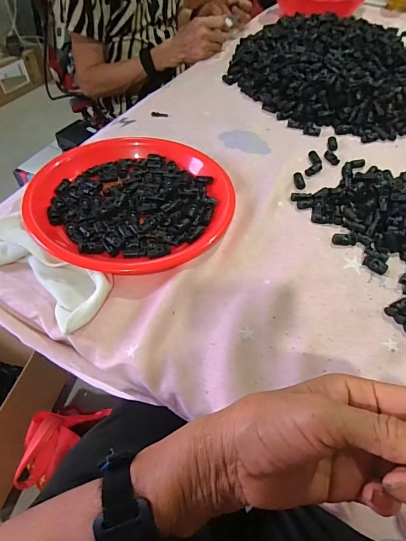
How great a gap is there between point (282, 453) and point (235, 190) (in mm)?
360

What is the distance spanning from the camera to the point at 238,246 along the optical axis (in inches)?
17.35

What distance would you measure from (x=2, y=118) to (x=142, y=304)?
1.488m

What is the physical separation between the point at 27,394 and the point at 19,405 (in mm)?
21

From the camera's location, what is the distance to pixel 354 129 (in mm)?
592

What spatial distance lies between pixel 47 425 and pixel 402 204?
618 mm

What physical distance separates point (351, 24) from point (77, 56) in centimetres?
57.9

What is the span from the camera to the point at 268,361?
0.348 metres

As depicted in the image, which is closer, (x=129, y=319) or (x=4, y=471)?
(x=129, y=319)

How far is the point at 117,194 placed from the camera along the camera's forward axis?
0.474 meters

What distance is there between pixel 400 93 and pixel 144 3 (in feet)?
1.933

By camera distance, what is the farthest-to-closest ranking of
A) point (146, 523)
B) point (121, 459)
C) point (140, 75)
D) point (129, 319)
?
point (140, 75)
point (129, 319)
point (121, 459)
point (146, 523)

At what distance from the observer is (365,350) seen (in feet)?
1.181

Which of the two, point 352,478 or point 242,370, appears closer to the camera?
point 352,478

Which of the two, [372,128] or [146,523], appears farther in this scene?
[372,128]

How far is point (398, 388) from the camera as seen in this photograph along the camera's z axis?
0.711ft

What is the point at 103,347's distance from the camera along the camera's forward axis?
35.5 centimetres

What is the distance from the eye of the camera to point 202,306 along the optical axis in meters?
0.386

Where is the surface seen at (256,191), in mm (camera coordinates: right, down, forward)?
(73, -107, 498)

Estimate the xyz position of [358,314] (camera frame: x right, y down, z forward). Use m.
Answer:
(0.164, 0.047, 0.387)

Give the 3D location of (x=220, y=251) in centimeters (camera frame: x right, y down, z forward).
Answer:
(2.0, -2.2, 43.5)

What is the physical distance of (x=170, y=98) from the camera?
665 millimetres

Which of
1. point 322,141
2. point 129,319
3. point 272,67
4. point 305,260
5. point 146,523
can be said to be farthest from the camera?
point 272,67
